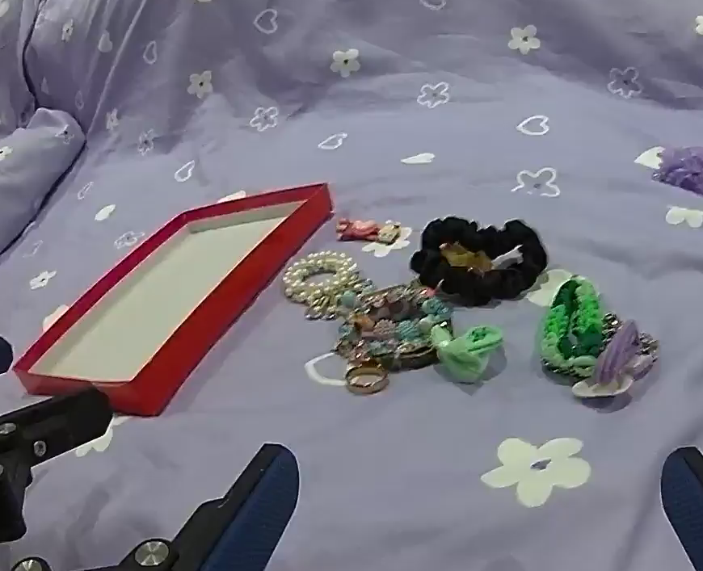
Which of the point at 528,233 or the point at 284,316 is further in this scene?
the point at 284,316

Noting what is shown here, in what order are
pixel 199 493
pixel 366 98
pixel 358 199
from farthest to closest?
pixel 366 98
pixel 358 199
pixel 199 493

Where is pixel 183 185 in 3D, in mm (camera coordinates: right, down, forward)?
(-245, -141, 673)

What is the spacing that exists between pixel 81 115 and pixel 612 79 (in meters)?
0.945

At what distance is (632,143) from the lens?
17.77 inches

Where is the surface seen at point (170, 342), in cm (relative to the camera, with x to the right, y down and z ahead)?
(-11.7, 3.4, 30.0)

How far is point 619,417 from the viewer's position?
0.622ft

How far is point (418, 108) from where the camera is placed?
606mm

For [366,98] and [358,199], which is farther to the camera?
[366,98]

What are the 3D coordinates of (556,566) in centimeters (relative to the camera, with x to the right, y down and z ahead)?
(6.6, 9.7, 14.0)

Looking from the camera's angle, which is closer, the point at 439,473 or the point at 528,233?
the point at 439,473

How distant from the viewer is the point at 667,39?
45.5 centimetres

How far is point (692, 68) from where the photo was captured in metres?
0.448

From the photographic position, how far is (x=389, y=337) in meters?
0.293

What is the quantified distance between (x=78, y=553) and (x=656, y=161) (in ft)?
1.822

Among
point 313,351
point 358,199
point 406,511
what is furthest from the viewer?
point 358,199

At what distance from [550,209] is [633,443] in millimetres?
245

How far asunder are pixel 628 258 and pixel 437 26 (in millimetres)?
468

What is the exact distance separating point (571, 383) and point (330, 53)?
587 millimetres

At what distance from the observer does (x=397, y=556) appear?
0.163m

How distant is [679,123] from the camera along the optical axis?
17.92 inches

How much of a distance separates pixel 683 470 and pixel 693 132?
1.706 ft

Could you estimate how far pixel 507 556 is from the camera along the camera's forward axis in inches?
5.89
